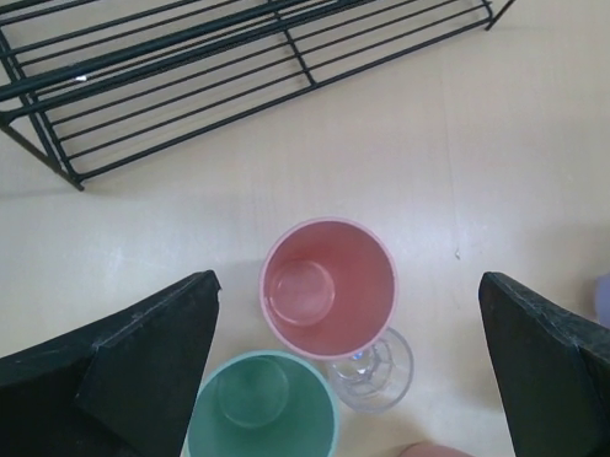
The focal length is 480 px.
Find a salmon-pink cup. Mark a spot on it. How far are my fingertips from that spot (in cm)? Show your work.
Where the fingertips would meet: pixel (348, 280), depth ≈ 14.9 cm
Salmon-pink cup: pixel (327, 277), depth ≈ 41.7 cm
Ahead = object depth − fingertip depth = 41.7 − 14.9 = 26.8 cm
Right of the fingertips ≈ -2.9 cm
Down from the fingertips ≈ 2.6 cm
Straight-line distance = √(ahead² + right² + down²) = √(26.8² + (-2.9)² + 2.6²) = 27.1 cm
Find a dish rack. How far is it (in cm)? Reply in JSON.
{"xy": [160, 6], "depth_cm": 41.8}
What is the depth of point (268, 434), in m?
0.370
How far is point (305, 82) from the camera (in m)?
0.441
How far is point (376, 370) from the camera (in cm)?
41.3
